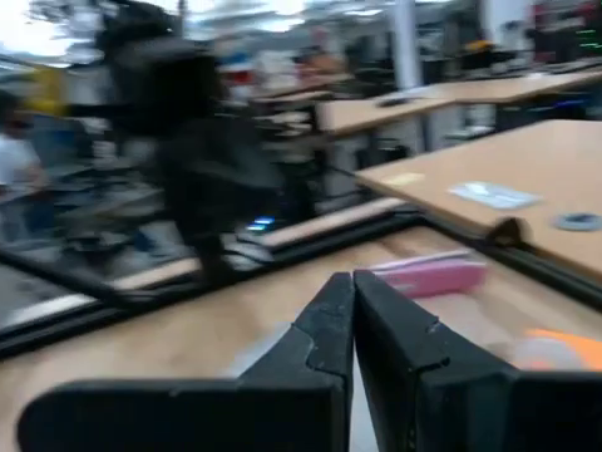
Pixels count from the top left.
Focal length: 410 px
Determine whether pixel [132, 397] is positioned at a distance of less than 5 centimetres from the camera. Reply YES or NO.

YES

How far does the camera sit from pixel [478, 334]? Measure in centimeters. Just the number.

39.5

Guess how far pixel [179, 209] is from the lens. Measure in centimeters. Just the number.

23.2

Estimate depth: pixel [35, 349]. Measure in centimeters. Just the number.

57.9

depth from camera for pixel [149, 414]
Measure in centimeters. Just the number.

3.5

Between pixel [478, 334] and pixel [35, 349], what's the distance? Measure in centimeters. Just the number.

57.9

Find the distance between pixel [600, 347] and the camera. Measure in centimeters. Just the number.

35.0

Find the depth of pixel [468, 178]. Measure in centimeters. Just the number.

91.3

